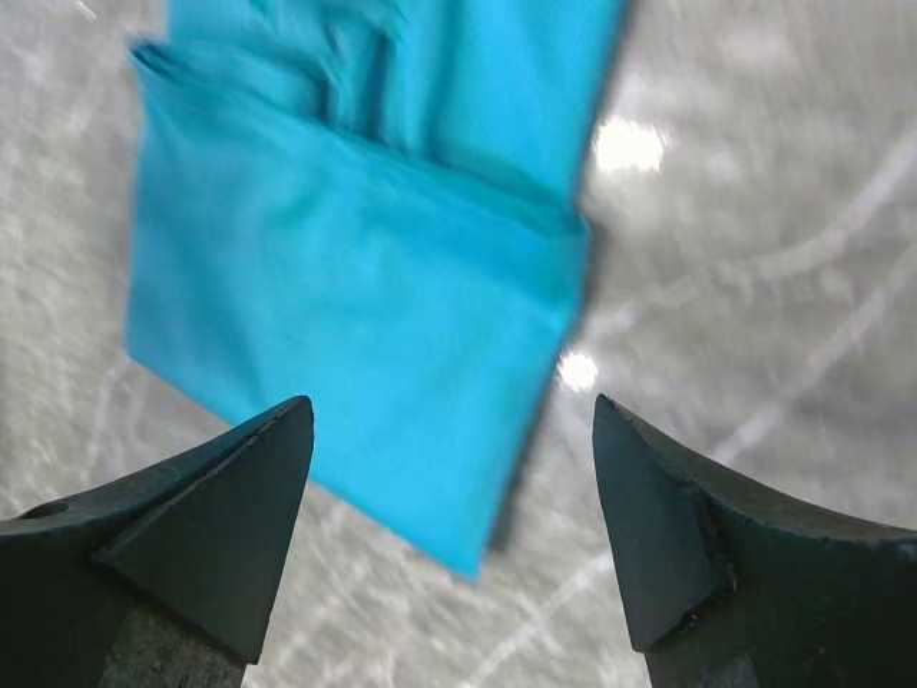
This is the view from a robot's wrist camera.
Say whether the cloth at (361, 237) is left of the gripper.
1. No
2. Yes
2
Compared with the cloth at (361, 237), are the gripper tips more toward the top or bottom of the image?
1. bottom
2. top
1
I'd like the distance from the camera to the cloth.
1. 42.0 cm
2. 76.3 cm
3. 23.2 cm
3
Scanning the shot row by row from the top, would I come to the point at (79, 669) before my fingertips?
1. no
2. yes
1
